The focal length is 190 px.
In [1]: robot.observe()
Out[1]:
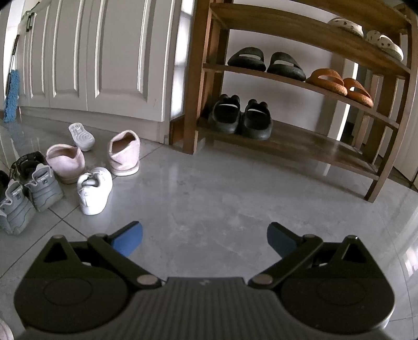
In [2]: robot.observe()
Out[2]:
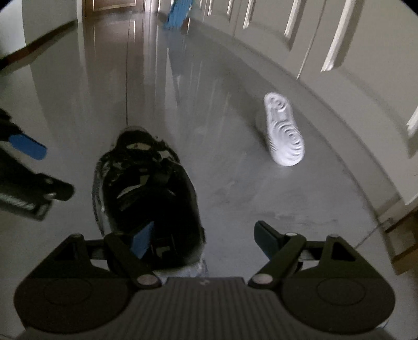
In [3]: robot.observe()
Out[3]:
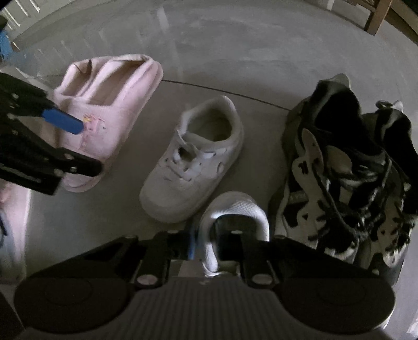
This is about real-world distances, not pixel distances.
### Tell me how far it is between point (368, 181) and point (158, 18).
~60 cm

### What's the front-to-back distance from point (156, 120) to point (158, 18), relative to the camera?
Depth difference is 11 cm.

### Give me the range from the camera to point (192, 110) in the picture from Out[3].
It's about 21 cm away.

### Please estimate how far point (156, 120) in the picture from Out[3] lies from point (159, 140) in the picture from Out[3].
Looks like 4 cm.

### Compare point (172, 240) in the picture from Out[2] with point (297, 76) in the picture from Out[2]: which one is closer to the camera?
It looks like point (172, 240) in the picture from Out[2] is nearer.

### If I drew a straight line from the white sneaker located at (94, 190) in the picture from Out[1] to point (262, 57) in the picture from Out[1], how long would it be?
~57 cm

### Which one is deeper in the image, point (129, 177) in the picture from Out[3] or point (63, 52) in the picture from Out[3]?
Point (63, 52) in the picture from Out[3] is the more distant one.

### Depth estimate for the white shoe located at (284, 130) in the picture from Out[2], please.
The white shoe located at (284, 130) in the picture from Out[2] sits about 31 cm away.

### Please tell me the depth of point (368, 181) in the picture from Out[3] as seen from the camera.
Somewhere near 14 cm.

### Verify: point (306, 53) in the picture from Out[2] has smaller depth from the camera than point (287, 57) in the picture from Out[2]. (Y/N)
Y

